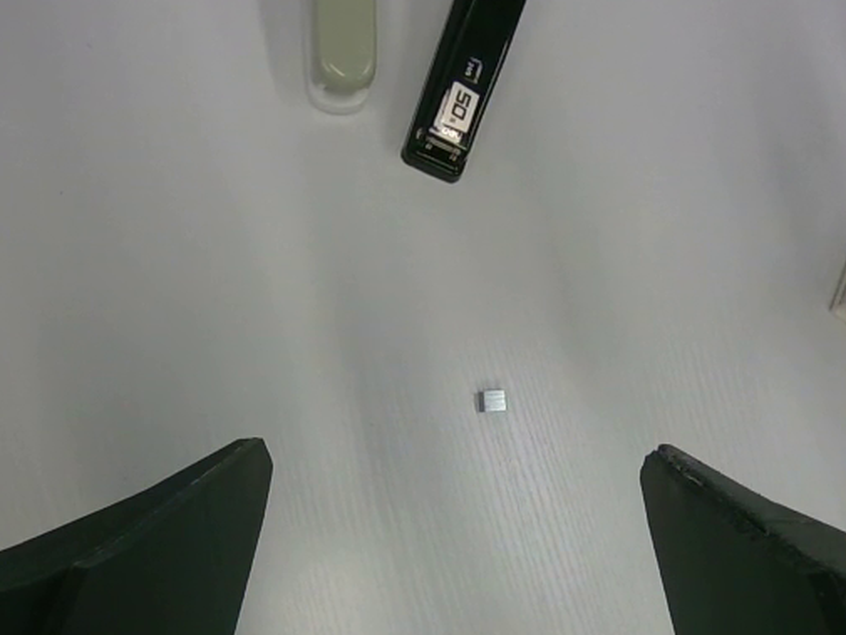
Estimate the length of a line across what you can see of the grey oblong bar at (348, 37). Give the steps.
Physical size ≈ 2.8 cm
Edge pixels: (310, 37), (376, 37)
Apparent size = 376 - 310 = 66 px
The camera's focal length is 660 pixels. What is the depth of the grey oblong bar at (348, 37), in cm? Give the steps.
Depth = focal length × physical size / apparent size = 660 × 2.8 / 66 = 28.0 cm
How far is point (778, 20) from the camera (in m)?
0.408
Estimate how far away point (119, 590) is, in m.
0.086
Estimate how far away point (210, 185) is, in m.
0.301
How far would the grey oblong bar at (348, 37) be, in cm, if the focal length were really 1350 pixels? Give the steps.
Depth = focal length × physical size / apparent size = 1350 × 2.8 / 66 = 57.3 cm
